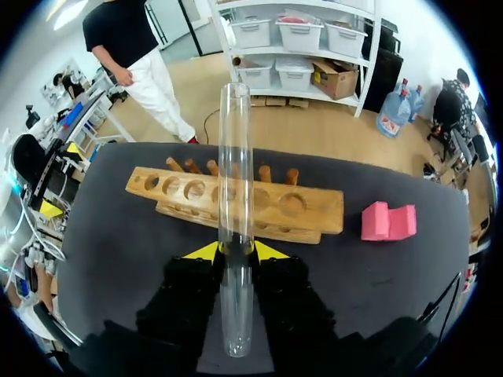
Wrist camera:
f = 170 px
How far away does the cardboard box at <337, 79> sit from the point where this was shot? 0.90 metres
